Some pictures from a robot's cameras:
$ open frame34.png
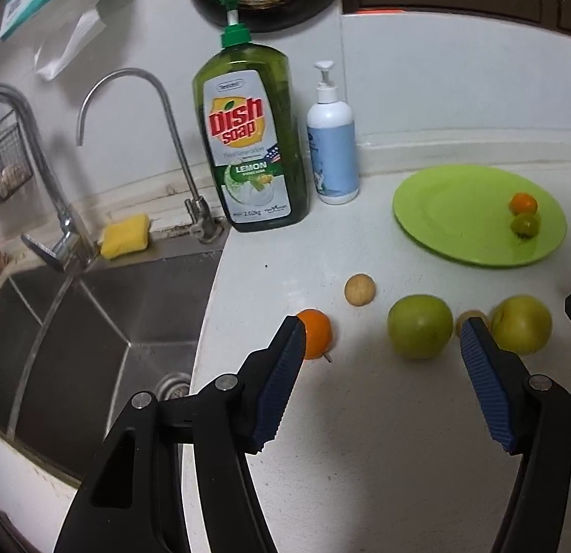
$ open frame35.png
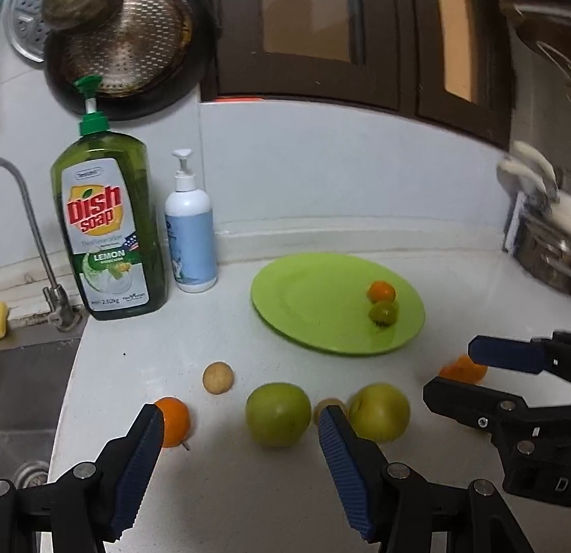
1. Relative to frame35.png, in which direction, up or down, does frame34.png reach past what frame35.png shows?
down
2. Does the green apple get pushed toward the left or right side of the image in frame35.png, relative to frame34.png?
left
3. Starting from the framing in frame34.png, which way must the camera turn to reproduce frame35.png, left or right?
right
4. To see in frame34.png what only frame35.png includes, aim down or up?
up
